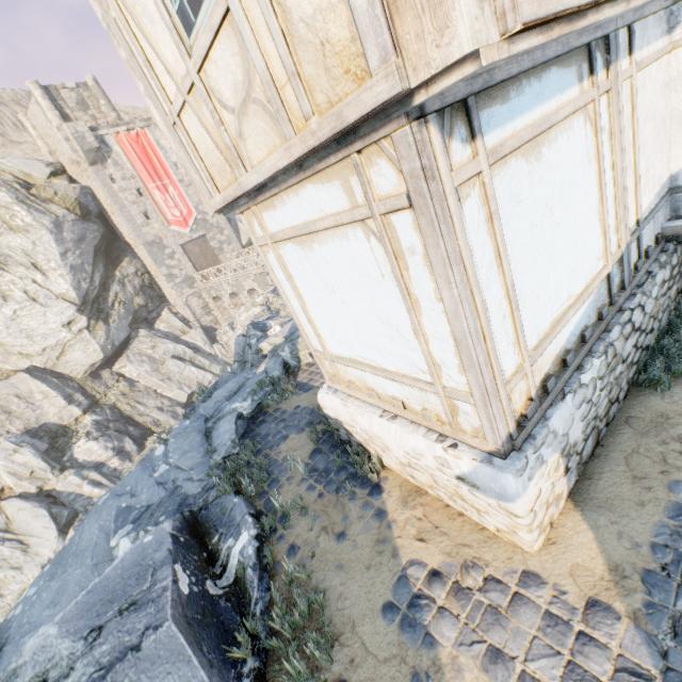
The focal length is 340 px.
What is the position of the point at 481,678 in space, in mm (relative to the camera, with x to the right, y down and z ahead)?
(1128, 2716, 2746)

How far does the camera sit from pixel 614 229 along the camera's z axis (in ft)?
13.1

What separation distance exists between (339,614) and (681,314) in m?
6.00

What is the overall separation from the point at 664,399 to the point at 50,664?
21.9 ft

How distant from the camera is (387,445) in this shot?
4488 mm

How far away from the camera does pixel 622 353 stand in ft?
13.3

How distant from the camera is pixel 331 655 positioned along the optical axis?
129 inches

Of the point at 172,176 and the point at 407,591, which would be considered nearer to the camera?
the point at 407,591

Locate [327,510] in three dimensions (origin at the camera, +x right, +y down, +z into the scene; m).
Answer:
(-0.18, 2.36, 4.73)

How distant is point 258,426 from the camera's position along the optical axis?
7.31m

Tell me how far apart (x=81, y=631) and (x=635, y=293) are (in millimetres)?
6960

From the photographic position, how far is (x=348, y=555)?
406 centimetres

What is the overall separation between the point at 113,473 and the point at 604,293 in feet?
90.9

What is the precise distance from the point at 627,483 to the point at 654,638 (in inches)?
53.8

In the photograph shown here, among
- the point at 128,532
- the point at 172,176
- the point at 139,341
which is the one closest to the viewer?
the point at 128,532

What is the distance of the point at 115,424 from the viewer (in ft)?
81.1

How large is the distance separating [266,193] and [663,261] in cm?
545

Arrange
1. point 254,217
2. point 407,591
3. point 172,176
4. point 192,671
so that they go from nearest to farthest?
point 192,671 → point 407,591 → point 254,217 → point 172,176

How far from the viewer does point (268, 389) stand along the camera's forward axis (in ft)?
26.9

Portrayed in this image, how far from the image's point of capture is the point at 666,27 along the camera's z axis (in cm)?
415

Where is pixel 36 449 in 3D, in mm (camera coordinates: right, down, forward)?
(-18889, 6715, 21172)

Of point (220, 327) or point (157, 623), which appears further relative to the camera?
point (220, 327)

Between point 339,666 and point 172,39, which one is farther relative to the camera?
point 339,666
